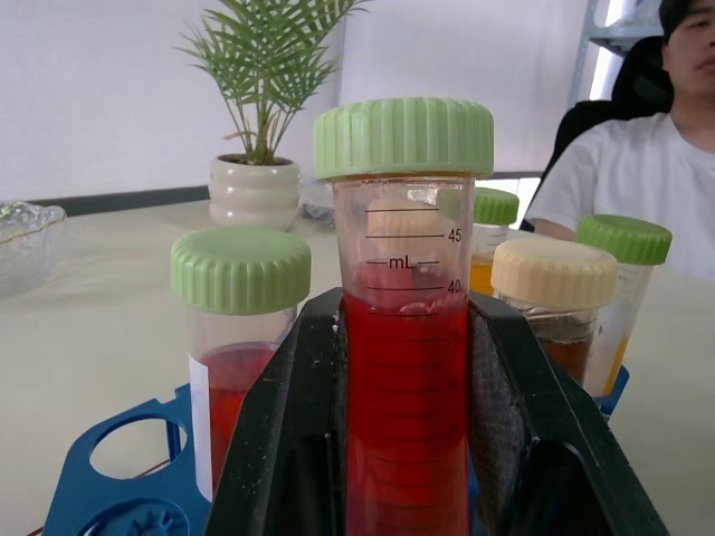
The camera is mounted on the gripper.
### Find a red test tube. Give the pixel, then the depth in cm. Answer in JSON.
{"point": [406, 369], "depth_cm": 8}

### How far would I have to move to get from the spot at <455, 274> to the spot at <346, 289> in a straight line, in cm? Round it. Answer in JSON.
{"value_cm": 2}

### Pick the farther one: the spot at <212, 396> or the white shirt. Answer in JSON.
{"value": "white shirt"}

